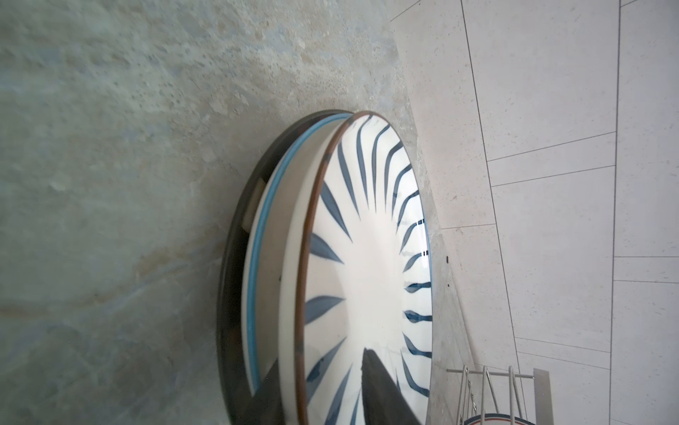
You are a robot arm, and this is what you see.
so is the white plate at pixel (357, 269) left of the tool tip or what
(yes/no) no
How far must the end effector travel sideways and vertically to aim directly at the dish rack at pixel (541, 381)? right: 246 mm, down: 180 mm
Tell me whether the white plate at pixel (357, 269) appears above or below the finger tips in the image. above
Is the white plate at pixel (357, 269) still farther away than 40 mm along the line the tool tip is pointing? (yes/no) yes
